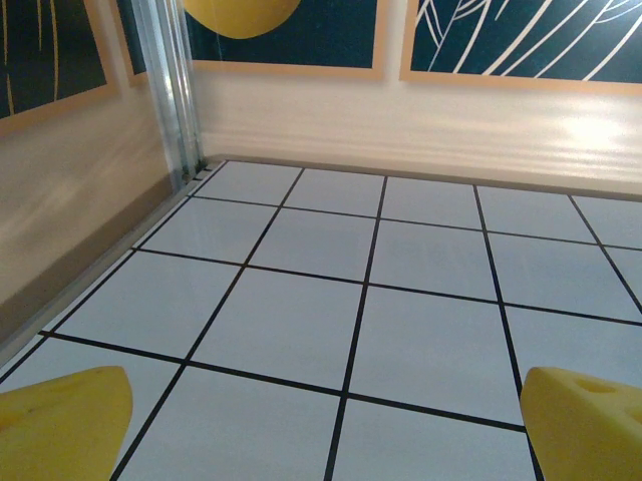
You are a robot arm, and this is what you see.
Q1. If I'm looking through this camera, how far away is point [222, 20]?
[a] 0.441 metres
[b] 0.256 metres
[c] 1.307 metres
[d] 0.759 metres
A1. [a]

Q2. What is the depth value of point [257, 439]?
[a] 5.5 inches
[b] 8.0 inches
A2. [b]

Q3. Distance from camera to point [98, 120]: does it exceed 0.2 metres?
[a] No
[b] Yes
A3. [b]

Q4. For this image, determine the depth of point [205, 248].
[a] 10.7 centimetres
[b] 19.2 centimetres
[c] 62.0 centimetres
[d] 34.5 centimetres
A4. [d]

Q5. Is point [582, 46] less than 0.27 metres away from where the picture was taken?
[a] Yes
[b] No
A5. [b]

